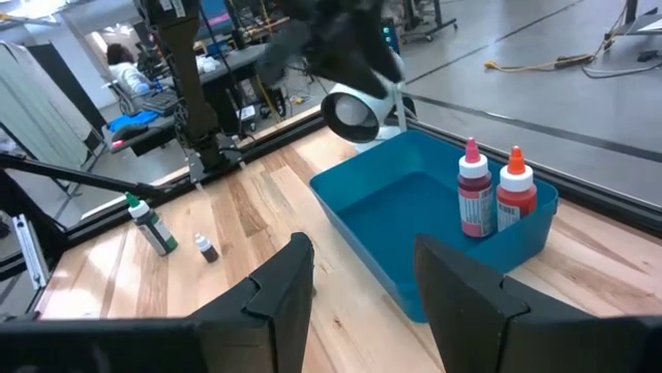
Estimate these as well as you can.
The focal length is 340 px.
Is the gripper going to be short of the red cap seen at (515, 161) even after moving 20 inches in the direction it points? No.
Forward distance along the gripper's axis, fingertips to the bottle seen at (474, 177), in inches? 9.2 inches.
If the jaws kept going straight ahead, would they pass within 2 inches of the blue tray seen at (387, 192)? No.
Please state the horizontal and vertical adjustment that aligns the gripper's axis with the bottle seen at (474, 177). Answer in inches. Right 5.3 inches / down 2.2 inches.
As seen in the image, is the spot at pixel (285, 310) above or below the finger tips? Below.
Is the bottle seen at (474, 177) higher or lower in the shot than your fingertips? Higher.
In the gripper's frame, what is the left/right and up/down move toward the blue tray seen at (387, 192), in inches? Right 2.9 inches / down 5.3 inches.
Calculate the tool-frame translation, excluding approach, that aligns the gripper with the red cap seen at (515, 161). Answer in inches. Right 6.2 inches / down 1.2 inches.
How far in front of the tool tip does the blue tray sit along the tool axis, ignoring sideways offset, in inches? 15.5 inches.
